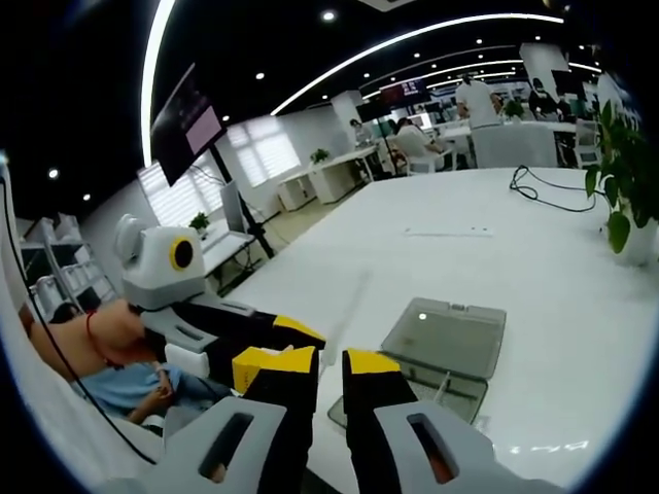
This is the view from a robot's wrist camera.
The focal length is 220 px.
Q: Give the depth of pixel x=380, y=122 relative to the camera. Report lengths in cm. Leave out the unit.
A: 314.1
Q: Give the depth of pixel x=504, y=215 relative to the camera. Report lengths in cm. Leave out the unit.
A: 45.3
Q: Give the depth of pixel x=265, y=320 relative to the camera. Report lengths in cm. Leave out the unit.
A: 17.2
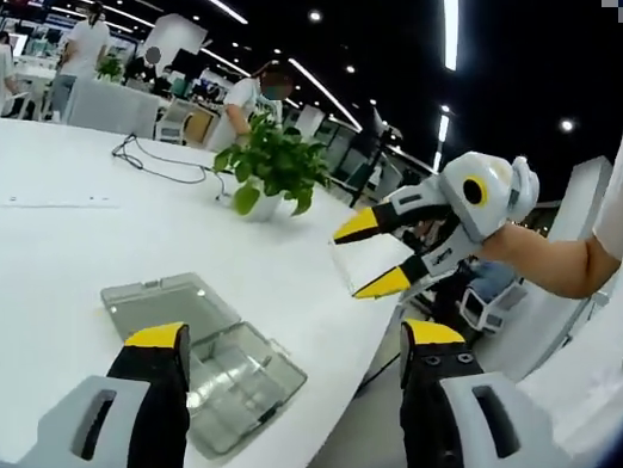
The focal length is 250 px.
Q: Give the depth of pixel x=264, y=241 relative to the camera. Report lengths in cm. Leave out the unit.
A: 66.6
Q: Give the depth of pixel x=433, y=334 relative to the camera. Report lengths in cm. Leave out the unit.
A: 9.5
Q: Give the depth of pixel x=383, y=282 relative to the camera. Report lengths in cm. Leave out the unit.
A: 20.7
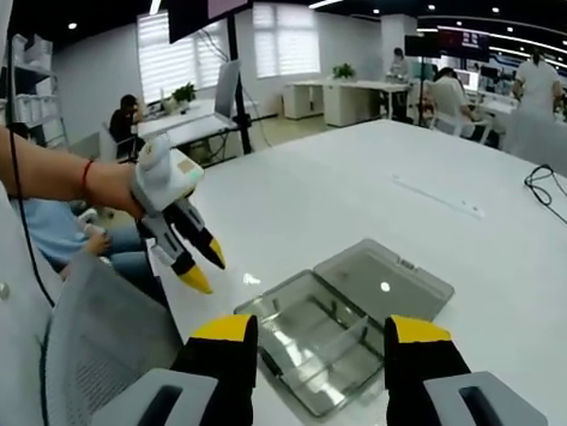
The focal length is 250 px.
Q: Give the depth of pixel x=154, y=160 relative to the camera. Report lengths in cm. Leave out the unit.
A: 23.5
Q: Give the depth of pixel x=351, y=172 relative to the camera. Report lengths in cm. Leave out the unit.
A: 67.2
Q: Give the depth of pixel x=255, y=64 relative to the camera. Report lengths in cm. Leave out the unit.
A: 456.2
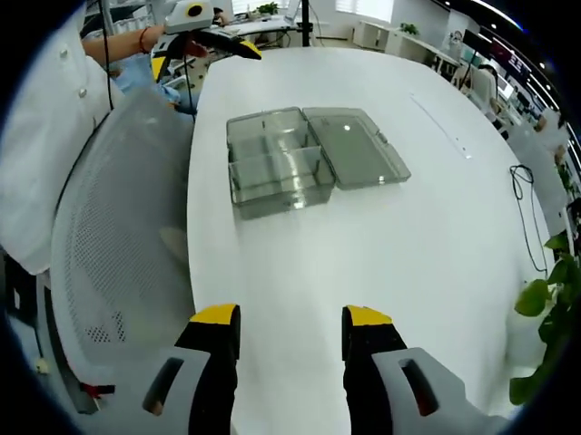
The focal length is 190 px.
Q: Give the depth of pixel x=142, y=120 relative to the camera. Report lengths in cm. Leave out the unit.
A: 21.6
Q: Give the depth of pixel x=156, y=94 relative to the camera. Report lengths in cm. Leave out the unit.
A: 23.2
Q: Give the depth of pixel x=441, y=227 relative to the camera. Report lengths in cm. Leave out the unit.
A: 22.3
